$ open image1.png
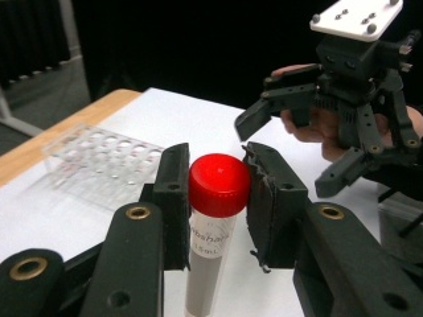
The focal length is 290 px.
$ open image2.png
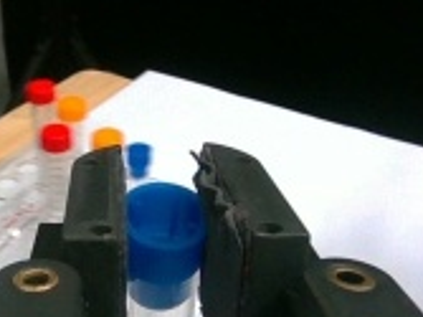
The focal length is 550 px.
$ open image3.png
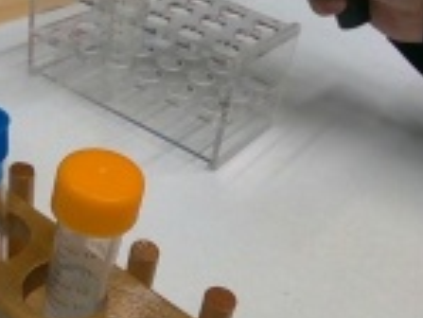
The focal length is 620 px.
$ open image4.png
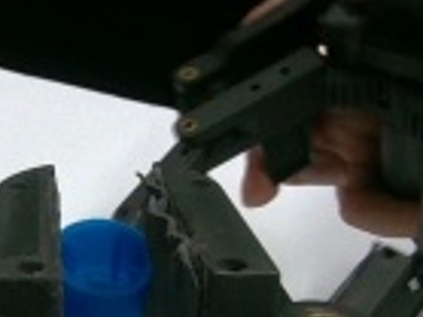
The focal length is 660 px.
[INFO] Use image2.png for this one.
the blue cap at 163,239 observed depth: 9.1 cm
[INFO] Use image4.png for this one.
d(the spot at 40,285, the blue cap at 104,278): 2.4 cm
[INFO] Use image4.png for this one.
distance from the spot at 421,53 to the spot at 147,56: 83.7 cm
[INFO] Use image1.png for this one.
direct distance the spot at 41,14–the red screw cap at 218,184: 264.6 cm
